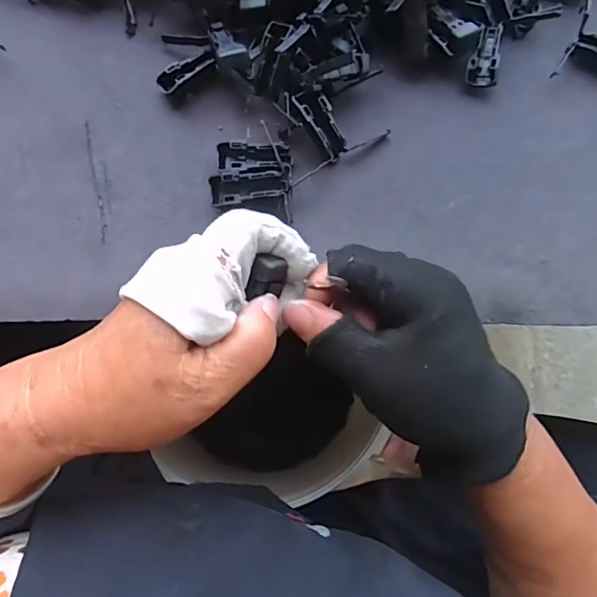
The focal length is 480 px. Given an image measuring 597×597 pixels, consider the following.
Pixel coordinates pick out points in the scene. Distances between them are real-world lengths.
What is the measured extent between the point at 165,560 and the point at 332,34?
32.6cm

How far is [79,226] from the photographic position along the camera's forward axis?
0.980ft

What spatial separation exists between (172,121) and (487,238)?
0.225m

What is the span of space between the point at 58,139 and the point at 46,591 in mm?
253

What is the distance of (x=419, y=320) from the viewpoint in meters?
0.212

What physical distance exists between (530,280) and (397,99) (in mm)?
152

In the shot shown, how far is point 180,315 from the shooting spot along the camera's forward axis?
0.622 ft

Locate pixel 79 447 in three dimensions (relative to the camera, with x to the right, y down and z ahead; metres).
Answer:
(-0.087, 0.058, 0.198)

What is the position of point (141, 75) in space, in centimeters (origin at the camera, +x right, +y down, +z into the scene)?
(-11.2, -15.9, 32.7)

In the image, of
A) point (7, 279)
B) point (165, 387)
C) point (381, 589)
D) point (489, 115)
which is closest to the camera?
point (165, 387)

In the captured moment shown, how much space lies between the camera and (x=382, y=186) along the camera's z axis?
1.037 feet

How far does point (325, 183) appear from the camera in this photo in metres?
0.317

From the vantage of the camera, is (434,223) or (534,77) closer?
(434,223)

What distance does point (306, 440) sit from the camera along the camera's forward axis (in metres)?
0.644

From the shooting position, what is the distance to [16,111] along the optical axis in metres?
0.311

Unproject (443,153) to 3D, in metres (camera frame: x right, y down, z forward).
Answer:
(0.100, -0.101, 0.326)

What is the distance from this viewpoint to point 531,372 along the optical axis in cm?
82.0

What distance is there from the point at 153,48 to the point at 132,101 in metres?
0.048

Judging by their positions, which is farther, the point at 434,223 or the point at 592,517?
the point at 434,223

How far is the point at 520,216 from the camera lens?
0.315 meters

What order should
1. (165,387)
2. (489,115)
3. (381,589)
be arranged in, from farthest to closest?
(489,115) → (381,589) → (165,387)

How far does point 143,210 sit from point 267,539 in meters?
0.201

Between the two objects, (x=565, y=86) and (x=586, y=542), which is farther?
(x=565, y=86)
